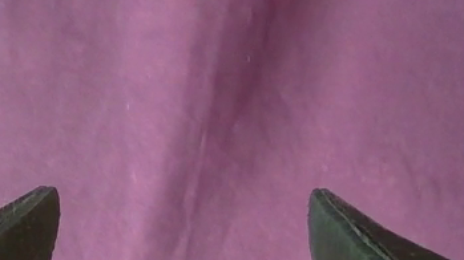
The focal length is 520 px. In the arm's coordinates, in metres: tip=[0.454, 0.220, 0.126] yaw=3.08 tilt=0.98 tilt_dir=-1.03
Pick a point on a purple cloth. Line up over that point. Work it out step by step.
Purple cloth: at (188, 24)
Spot straight below the gripper: (340, 158)
Error right in the picture ≈ -0.049 m
Error up in the picture ≈ 0.057 m
Picture right, in the arm's axes = (cos(yaw), sin(yaw)) = (cos(3.08), sin(3.08)) = (-0.998, 0.062)
Picture up, in the arm's axes = (-sin(yaw), cos(yaw)) = (-0.062, -0.998)
Move = error right × picture right + error up × picture up = -0.049 × (-0.998, 0.062) + 0.057 × (-0.062, -0.998) = (0.045, -0.060) m
New position = tip + move = (0.454, 0.220) + (0.045, -0.060) = (0.499, 0.160) m
Distance to move = √(0.045² + (-0.060)²) = 0.075 m
Lined up to begin with (within 0.02 m)? 0.075 ≥ 0.02, so no
